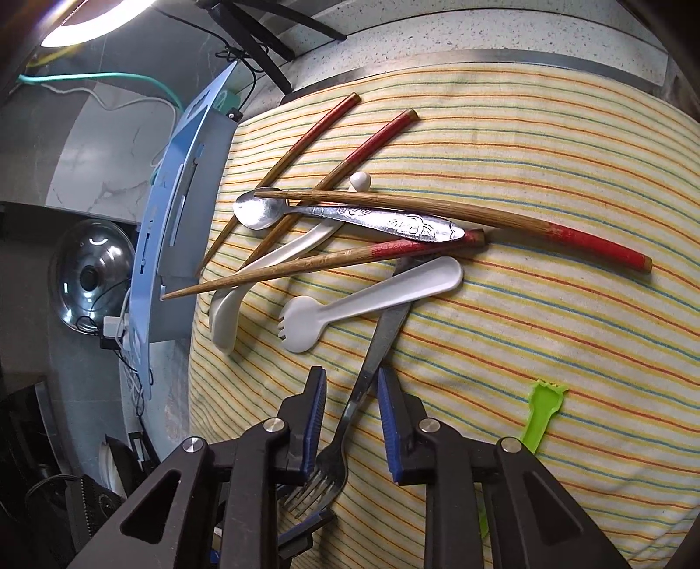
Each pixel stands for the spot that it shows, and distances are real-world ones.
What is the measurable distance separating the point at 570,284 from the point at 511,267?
25 mm

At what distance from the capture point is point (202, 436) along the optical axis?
218 mm

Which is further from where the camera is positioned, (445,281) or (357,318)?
(357,318)

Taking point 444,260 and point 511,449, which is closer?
point 511,449

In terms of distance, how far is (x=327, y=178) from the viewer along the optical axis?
0.142 meters

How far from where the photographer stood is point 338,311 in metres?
0.134

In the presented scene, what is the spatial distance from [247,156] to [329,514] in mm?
285

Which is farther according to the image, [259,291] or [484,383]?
[259,291]

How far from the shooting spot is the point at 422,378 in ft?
0.353

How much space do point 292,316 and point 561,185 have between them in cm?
15.0

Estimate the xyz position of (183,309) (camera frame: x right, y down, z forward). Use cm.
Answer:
(-17.3, 0.5, 23.9)

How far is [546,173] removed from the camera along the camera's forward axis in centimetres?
7.9

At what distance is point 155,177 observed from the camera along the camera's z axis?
0.323 metres

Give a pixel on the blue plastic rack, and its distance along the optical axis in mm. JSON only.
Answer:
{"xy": [179, 210], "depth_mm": 205}

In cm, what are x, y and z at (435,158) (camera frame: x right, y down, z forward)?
(3.9, -6.9, 11.0)

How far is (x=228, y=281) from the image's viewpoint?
14.5 centimetres

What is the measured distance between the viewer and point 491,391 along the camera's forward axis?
0.089 meters

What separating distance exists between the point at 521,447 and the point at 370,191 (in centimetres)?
12.9
